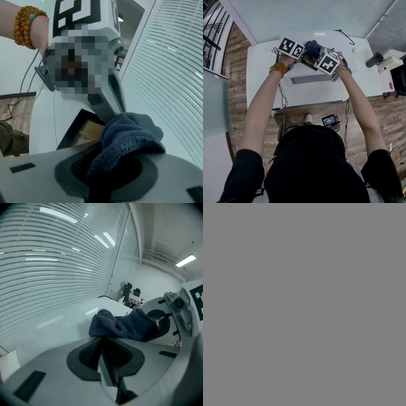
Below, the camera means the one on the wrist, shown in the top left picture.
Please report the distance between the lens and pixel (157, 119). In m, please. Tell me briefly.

Roughly 0.391 meters from the viewpoint.

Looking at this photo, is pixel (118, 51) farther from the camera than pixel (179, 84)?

no

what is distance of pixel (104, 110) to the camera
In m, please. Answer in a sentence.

Pixel (104, 110) sits about 0.099 meters away.

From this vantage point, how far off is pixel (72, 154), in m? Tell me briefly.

Estimated at 0.064 meters.

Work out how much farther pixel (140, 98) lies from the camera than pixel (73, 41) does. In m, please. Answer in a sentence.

That's about 0.427 meters.

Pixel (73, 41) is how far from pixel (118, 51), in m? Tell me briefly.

Somewhere around 0.068 meters.

